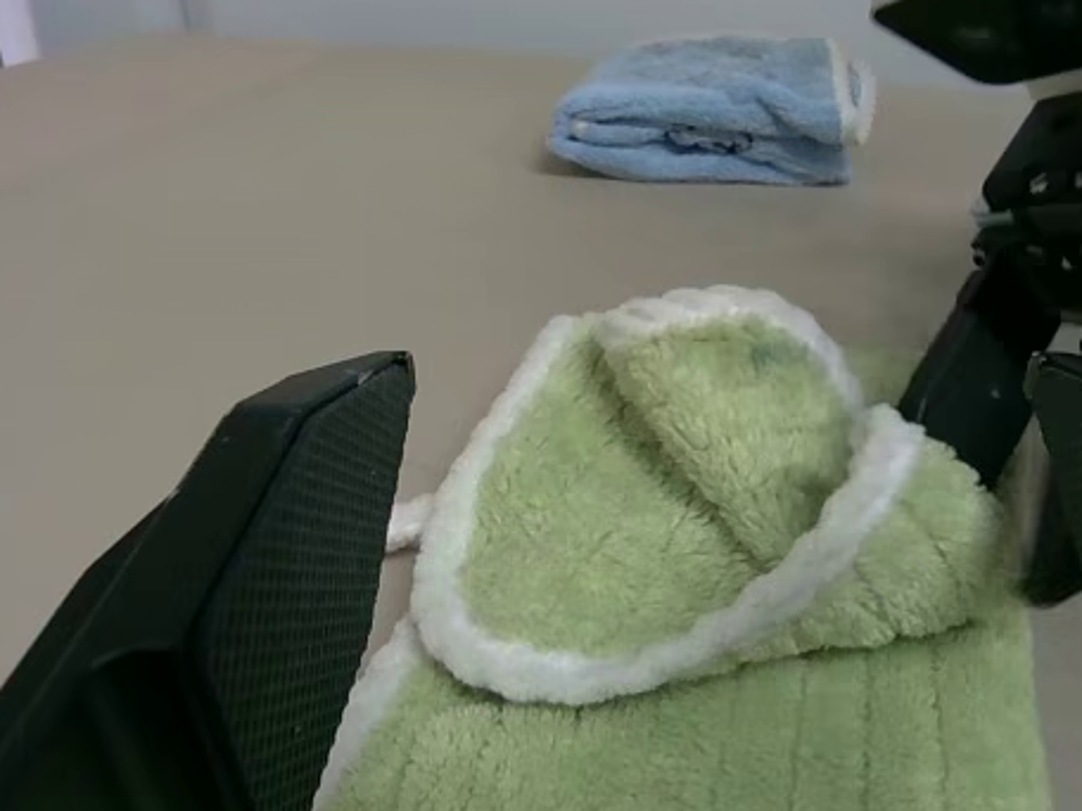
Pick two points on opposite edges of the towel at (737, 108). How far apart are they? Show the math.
Physical span ≈ 15.1 cm
Edge pixels: (559, 105), (872, 112)
Apparent span = √((872 - 559)² + (112 - 105)²) = 313 px
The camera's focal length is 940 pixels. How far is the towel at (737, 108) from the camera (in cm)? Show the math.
Distance = focal length × physical span / apparent span = 940 × 15.1 / 313 = 45.3 cm
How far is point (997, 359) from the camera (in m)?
0.197
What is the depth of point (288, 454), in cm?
7.3
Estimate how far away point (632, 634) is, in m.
0.174
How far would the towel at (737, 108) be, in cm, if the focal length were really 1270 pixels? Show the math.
Distance = focal length × physical span / apparent span = 1270 × 15.1 / 313 = 61.3 cm
